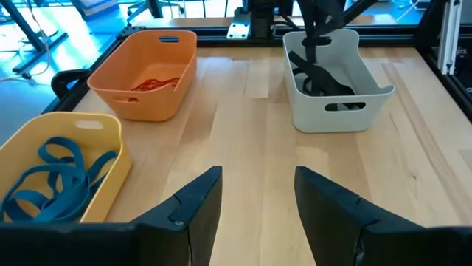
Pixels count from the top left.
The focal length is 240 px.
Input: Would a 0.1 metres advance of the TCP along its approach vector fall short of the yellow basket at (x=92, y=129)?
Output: Yes
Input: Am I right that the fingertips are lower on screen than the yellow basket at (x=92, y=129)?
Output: Yes
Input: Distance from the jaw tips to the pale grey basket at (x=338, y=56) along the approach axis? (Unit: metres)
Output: 0.403 metres
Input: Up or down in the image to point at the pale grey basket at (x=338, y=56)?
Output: Up
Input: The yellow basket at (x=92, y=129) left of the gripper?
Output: Yes
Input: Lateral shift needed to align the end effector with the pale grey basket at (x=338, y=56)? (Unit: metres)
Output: 0.188 metres to the right
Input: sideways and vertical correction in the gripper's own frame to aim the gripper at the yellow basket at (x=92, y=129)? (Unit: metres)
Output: 0.227 metres to the left, 0.057 metres down
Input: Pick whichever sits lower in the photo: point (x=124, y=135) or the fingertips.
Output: The fingertips
